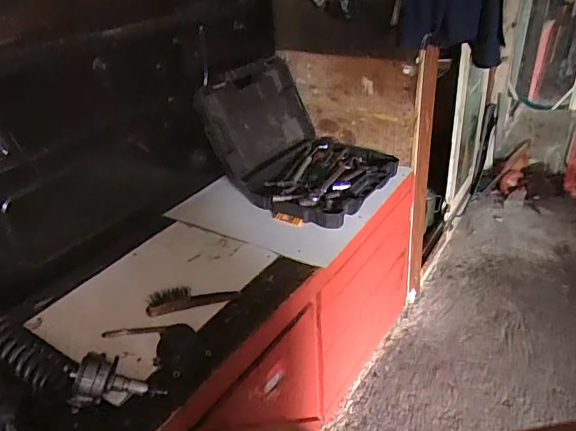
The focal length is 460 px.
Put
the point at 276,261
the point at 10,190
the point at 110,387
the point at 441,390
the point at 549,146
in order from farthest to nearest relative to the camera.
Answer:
the point at 549,146 > the point at 441,390 > the point at 276,261 > the point at 10,190 > the point at 110,387

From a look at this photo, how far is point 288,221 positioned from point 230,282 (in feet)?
0.883

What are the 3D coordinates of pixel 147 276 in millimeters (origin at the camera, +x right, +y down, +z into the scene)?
(-357, 157, 1178)

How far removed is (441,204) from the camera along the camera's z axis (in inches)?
88.32

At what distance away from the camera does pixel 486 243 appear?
2232 mm

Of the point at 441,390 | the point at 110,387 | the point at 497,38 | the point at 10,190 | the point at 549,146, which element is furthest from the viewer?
the point at 549,146

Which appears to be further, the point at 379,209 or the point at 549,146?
the point at 549,146

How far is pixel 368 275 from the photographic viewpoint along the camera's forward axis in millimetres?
1597

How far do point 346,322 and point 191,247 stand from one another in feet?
2.085

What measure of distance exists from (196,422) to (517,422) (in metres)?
1.134

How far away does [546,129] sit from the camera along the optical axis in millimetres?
2372

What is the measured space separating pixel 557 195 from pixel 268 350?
1987 millimetres

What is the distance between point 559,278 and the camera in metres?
2.007

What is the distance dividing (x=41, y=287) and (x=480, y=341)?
150.5cm

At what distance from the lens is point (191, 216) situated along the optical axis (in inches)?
54.48

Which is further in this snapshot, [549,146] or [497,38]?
[549,146]

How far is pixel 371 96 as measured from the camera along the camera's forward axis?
1504 mm

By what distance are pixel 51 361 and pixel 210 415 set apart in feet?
1.050

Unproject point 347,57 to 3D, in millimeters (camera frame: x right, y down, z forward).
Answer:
(195, -522, 1525)

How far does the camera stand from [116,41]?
111.7 cm

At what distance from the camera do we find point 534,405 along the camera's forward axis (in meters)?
1.518

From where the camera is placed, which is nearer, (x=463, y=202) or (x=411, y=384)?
(x=411, y=384)

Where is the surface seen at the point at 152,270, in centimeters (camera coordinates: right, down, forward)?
(-35.0, 14.2, 119.4)
